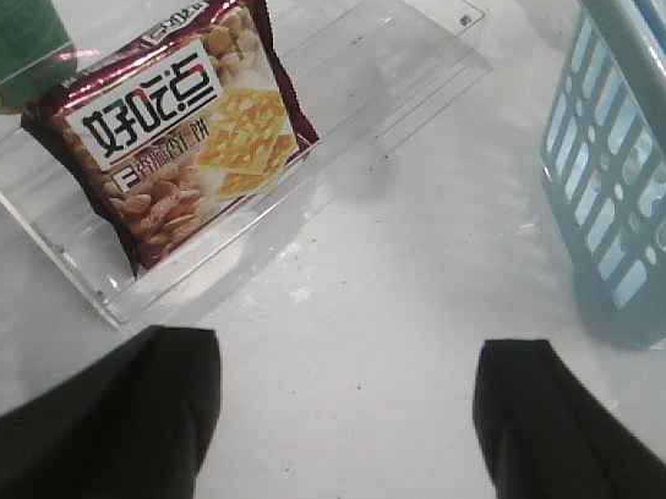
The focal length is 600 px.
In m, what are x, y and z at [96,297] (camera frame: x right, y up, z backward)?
(-0.144, -0.029, -0.375)

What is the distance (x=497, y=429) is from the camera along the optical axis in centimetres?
9.8

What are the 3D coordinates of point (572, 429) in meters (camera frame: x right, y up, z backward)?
(0.034, -0.026, -0.085)

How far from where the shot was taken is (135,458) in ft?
0.268

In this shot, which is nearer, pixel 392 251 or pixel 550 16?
pixel 392 251

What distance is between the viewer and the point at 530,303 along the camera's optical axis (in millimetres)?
376

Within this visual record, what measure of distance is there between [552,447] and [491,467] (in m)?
0.023

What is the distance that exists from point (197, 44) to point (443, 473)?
10.48 inches

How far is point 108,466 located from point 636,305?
1.004 feet

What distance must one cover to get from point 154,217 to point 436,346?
0.183m

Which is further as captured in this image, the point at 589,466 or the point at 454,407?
the point at 454,407

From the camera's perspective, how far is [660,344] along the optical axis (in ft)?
1.135

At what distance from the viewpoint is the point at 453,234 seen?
15.82 inches

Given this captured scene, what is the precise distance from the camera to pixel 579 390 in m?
0.095

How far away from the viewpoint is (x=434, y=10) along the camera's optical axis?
504 mm

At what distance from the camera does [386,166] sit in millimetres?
429

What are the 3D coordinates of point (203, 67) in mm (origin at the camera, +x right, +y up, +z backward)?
(-70, 99, -328)

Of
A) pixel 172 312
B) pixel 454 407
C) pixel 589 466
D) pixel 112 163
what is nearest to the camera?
pixel 589 466

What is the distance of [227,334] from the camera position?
371 mm

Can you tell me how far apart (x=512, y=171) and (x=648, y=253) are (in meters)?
0.147

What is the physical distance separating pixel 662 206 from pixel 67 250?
35.0 centimetres

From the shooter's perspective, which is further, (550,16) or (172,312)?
(550,16)

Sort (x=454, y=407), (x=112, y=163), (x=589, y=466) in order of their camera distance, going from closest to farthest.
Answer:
(x=589, y=466) → (x=112, y=163) → (x=454, y=407)
